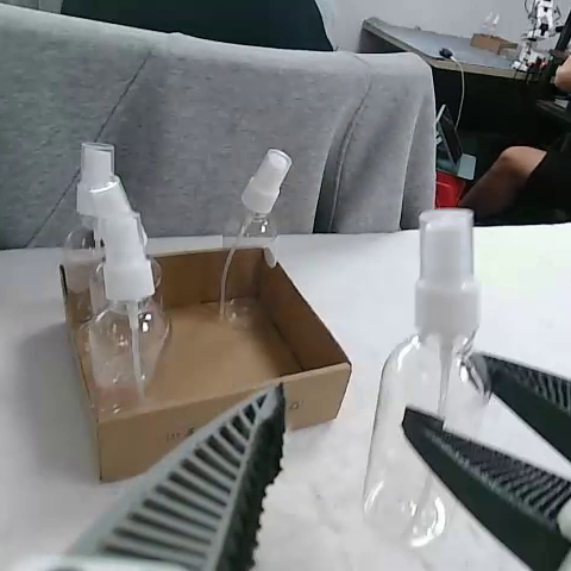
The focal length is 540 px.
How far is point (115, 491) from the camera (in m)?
0.308
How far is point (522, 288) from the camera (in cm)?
58.3
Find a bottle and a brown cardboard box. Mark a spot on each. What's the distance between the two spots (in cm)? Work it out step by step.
Bottle: pixel (428, 375), depth ≈ 19.2 cm
Brown cardboard box: pixel (214, 363), depth ≈ 40.3 cm
Difference across the image ≈ 12.4 cm
Depth difference = 40.3 − 19.2 = 21.1 cm
Straight-line distance = √(difference across the image² + depth difference²) = √(12.4² + 21.1²) = 24.5 cm
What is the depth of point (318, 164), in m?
0.533
